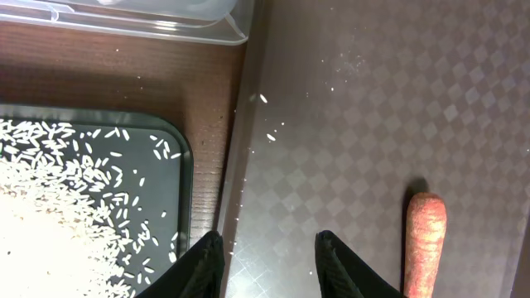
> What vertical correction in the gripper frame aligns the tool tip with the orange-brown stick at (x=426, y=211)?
2.4 in down.
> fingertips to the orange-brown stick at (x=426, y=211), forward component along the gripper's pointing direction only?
Roughly 3.7 in.
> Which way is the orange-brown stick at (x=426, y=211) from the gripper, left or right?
Right.
